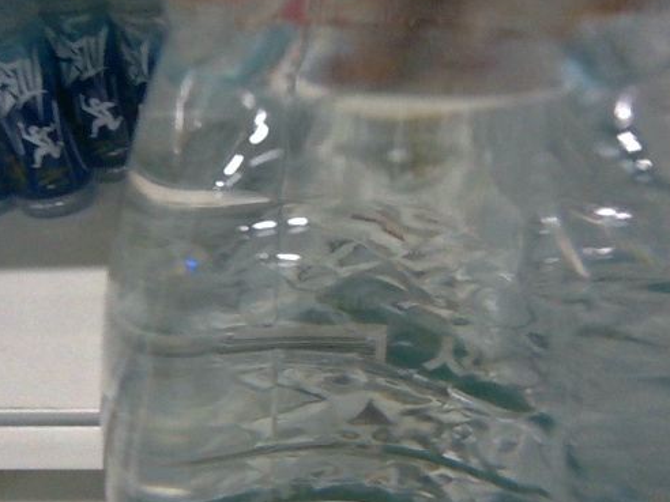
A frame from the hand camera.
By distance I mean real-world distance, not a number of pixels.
**how far between pixel (102, 155) and pixel (52, 188)**
6.2 cm

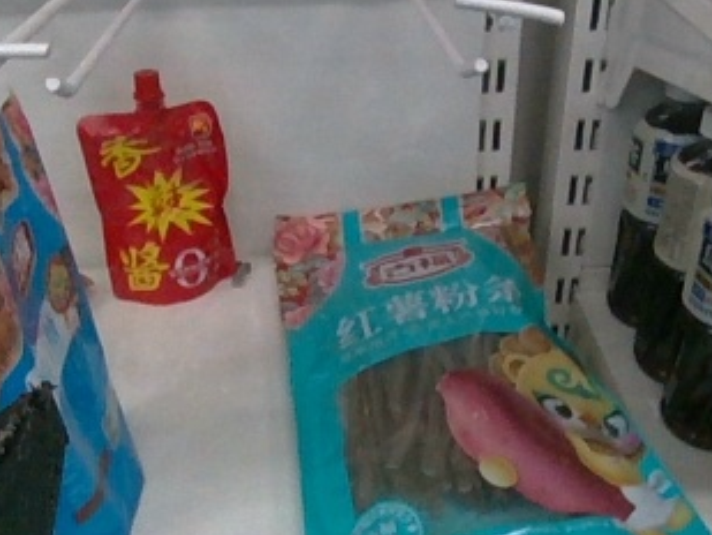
**how far between pixel (542, 236) and pixel (701, 54)**
29.3 cm

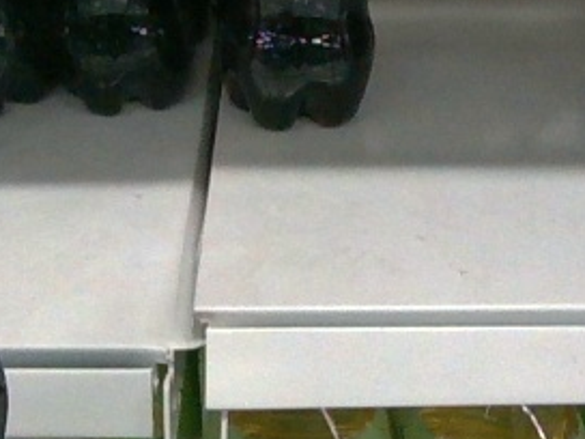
**how far between pixel (213, 121) and pixel (76, 16)**
9.1 cm

